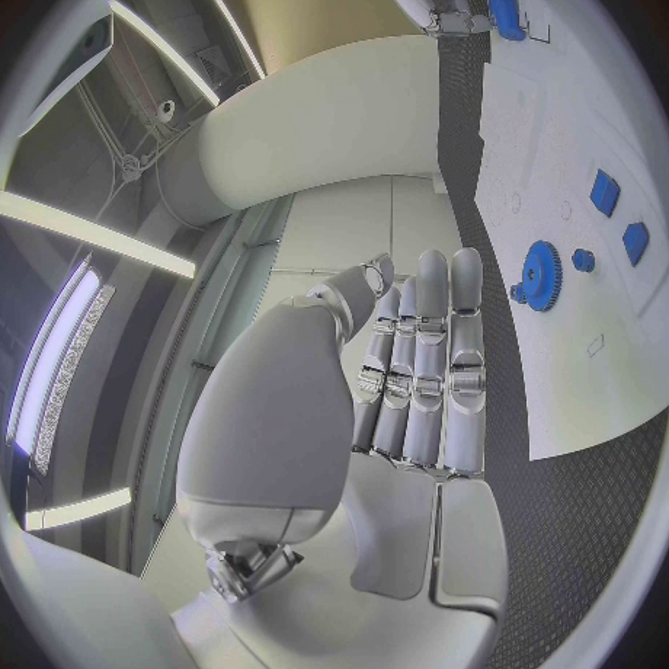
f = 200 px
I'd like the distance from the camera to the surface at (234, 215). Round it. Approximately 5 feet
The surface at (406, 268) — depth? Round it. Approximately 4 feet
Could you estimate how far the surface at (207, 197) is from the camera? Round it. Approximately 4 feet
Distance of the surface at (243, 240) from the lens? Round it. Approximately 6 feet
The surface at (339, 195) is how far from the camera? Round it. Approximately 5 feet
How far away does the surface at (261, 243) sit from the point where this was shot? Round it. Approximately 6 feet
